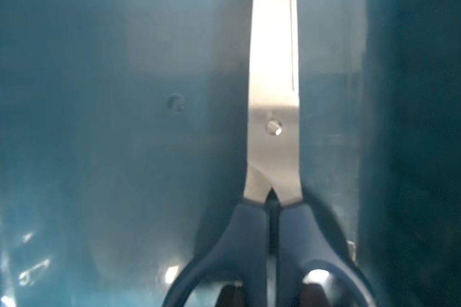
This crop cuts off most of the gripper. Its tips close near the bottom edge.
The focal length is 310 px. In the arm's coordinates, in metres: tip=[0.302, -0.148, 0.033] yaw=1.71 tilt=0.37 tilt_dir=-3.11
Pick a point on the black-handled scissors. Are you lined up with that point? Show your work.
Black-handled scissors: pixel (238, 255)
Going straight down, the gripper lands at: (267, 299)
Offset right in the image ~ -0.009 m
Offset up in the image ~ 0.018 m
Image right, in the arm's axes = (cos(yaw), sin(yaw)) = (cos(1.71), sin(1.71)) = (-0.139, 0.990)
Image up, in the arm's axes = (-sin(yaw), cos(yaw)) = (-0.990, -0.139)
Move = offset right * image right + offset up * image up = -0.009 * (-0.139, 0.990) + 0.018 * (-0.990, -0.139) = (-0.017, -0.011) m
Goal = tip + move = (0.302, -0.148) + (-0.017, -0.011) = (0.285, -0.159) m
Distance to move = sqrt((-0.017)**2 + (-0.011)**2) = 0.02025 m
Lined up (within 0.02 m)? 0.02025 >= 0.02, so no
